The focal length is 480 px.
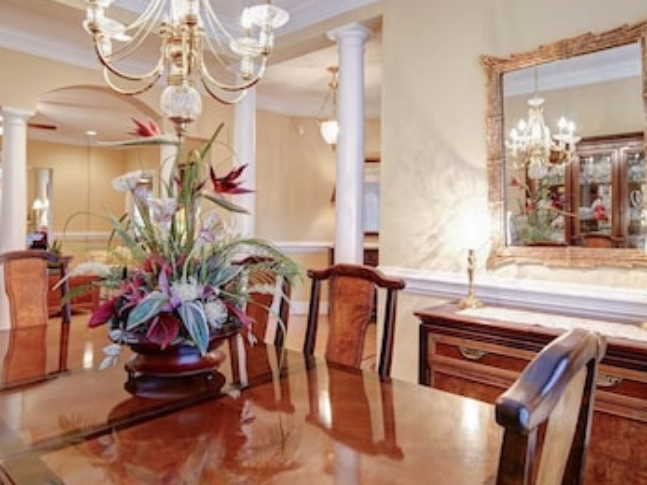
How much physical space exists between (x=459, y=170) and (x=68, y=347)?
6.80ft

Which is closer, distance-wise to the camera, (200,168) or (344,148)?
(200,168)

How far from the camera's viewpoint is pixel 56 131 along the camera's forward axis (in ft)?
25.7

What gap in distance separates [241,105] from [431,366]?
2.83m

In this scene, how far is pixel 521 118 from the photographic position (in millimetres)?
2411

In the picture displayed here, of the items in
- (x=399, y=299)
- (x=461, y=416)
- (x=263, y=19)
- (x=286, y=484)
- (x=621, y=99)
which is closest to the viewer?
(x=286, y=484)

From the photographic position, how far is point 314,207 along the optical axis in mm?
6589

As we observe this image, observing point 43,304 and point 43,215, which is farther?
point 43,215

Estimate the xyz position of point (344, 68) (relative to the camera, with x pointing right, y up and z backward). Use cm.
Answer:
(13, 119, -318)

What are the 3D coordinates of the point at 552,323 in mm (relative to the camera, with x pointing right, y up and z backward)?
(940, -326, -2046)

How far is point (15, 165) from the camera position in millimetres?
3794

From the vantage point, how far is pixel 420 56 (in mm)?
2757

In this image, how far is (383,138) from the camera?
2.97m

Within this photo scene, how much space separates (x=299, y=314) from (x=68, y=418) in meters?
5.07

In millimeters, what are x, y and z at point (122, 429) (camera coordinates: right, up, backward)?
(-470, -429, -1104)

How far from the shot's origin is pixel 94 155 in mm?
9060

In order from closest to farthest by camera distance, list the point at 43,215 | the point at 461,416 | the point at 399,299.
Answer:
the point at 461,416
the point at 399,299
the point at 43,215

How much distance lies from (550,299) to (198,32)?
6.32 feet

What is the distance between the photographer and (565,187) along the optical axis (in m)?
2.29

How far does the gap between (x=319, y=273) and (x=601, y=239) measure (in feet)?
4.18

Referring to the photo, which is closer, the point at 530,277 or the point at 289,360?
the point at 289,360

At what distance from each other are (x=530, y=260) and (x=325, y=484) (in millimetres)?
1819

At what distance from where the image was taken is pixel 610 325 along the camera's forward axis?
203 cm
